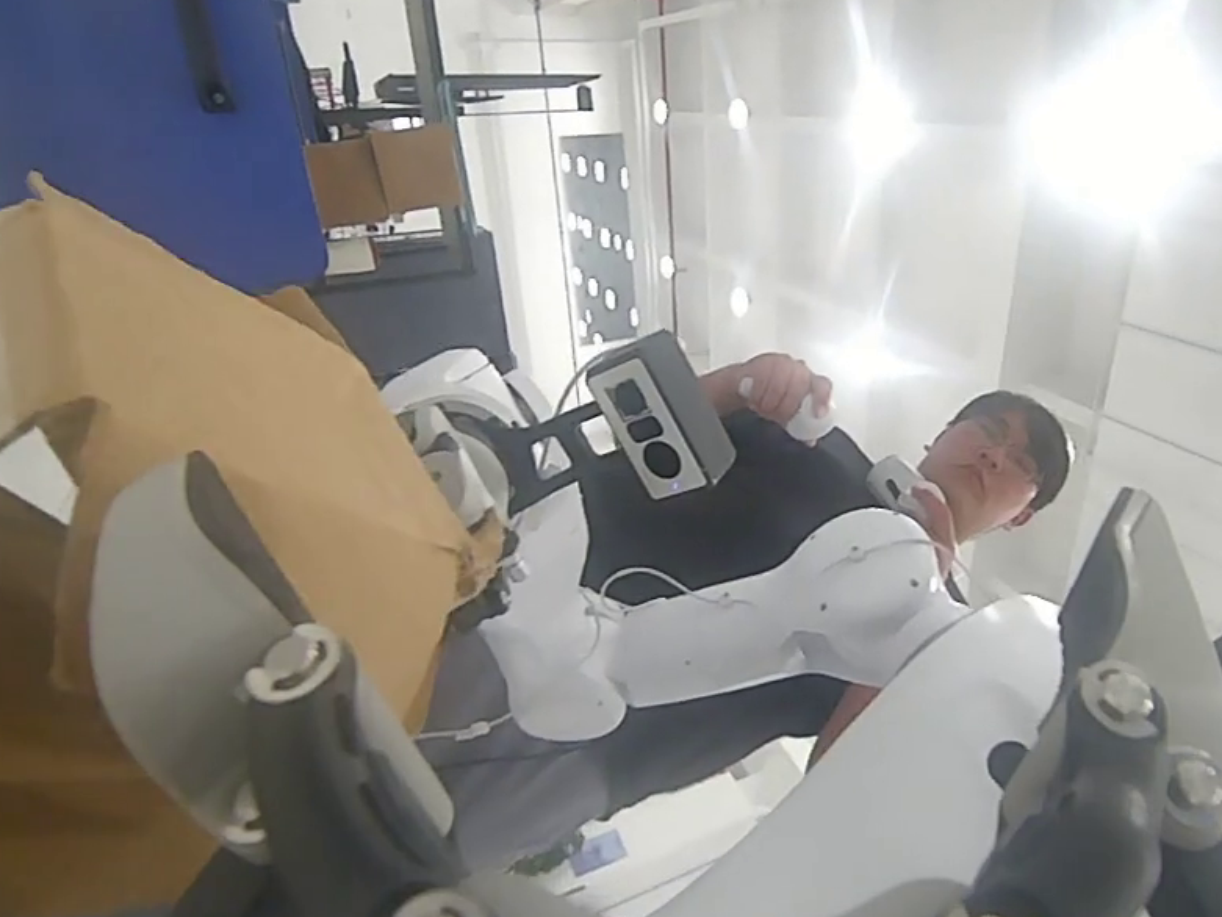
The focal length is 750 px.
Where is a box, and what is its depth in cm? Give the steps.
Position in the image: (387, 171)
Edges: (376, 131), (391, 214)
Size in the image = √((391 − 376)² + (214 − 131)²) = 84 px
Actual size ≈ 8.2 cm
Distance from the camera = focal length × actual size / size in the image = 750 × 8.2 / 84 = 73.2 cm
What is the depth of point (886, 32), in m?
5.39
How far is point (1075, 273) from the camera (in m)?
4.83
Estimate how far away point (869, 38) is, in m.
5.48
